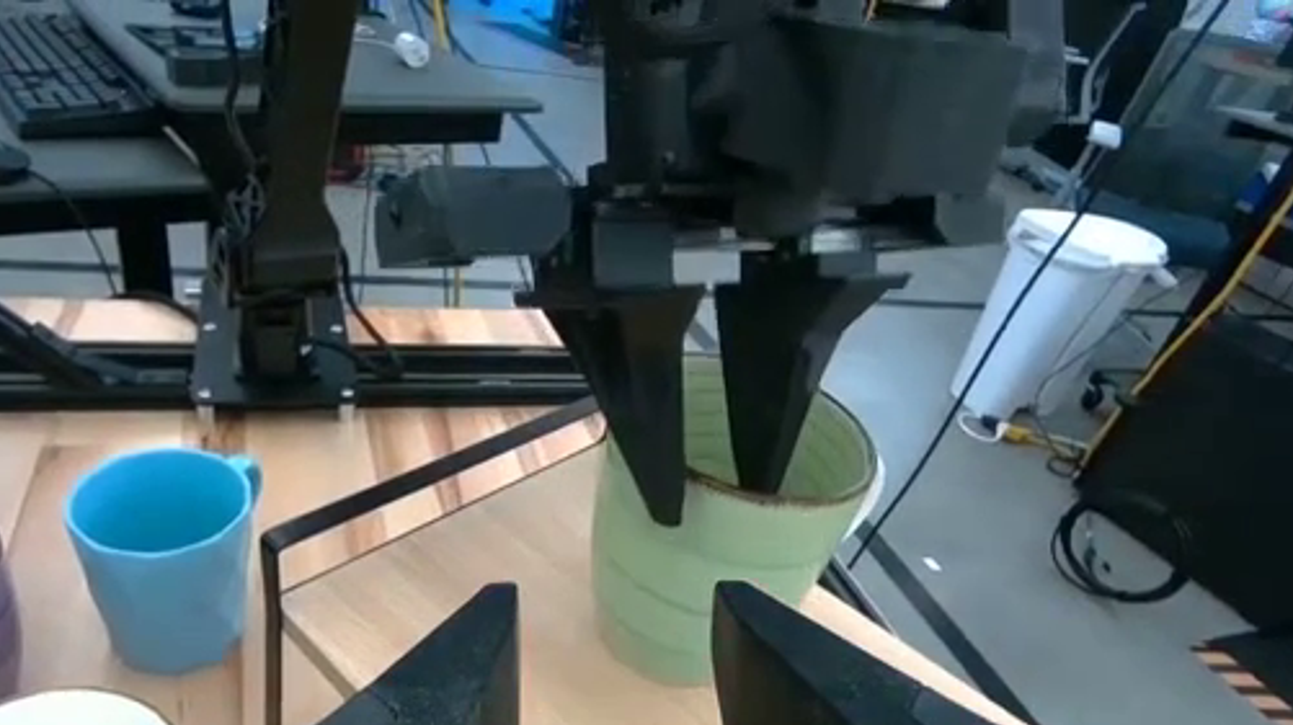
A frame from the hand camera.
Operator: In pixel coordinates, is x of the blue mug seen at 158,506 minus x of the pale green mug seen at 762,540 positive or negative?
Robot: negative
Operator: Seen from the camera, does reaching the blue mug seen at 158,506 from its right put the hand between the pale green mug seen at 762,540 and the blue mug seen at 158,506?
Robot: yes
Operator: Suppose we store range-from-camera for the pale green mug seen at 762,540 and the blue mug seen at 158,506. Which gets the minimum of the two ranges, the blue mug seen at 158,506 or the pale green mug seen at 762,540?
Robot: the pale green mug
